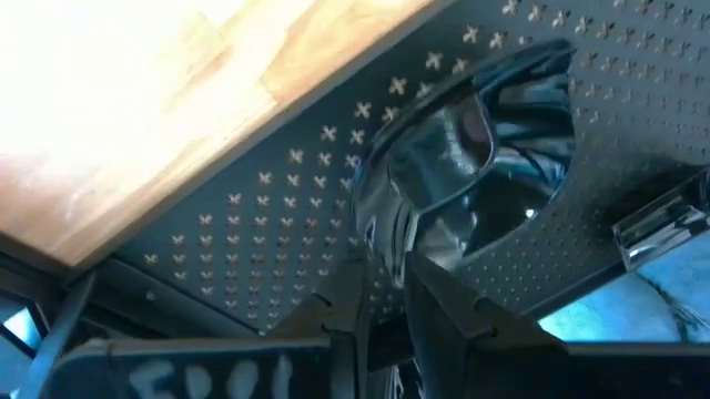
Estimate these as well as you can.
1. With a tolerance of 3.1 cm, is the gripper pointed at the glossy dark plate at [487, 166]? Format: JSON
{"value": false}
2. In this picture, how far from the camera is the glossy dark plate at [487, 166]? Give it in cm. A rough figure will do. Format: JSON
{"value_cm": 15}
